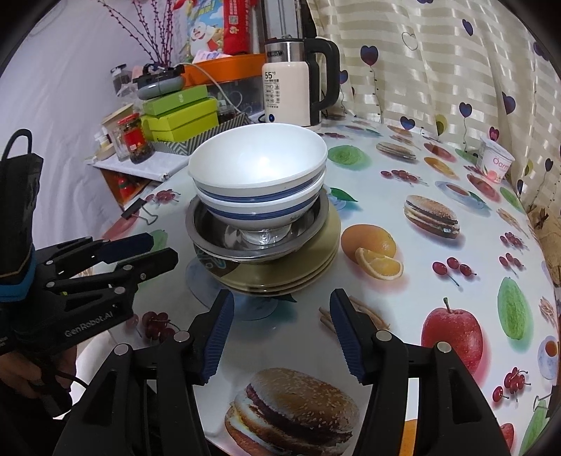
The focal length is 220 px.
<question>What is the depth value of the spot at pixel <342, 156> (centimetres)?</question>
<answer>37.1 centimetres</answer>
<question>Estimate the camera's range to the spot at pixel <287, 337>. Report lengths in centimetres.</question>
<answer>16.5 centimetres</answer>
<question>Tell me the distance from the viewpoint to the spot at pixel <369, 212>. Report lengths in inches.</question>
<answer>10.2 inches</answer>
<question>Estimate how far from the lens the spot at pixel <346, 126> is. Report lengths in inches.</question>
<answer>19.8 inches</answer>
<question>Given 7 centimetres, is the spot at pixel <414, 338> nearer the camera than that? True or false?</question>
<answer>false</answer>
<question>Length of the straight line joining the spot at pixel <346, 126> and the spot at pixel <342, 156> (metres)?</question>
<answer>0.208 metres</answer>
